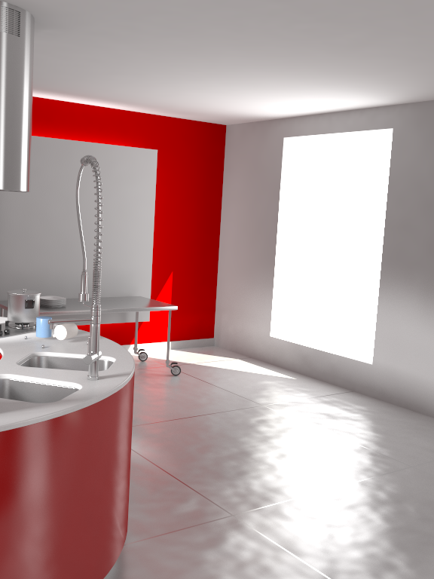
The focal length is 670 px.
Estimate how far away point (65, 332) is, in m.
3.43
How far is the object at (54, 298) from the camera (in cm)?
598.6
